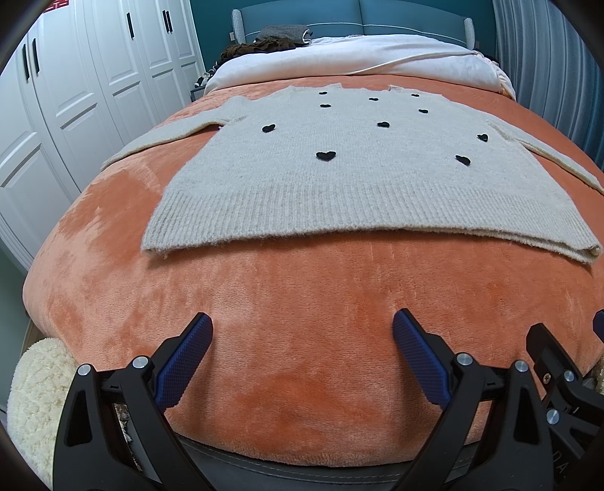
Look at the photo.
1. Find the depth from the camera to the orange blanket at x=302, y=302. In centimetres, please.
12.8 centimetres.
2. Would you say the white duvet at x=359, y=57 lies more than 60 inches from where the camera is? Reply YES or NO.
NO.
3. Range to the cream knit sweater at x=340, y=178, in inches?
7.6 inches.
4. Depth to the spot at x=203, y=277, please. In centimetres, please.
14.6 centimetres.
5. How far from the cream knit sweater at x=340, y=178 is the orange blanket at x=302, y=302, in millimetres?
118 millimetres.
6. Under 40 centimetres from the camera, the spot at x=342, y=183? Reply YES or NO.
YES.
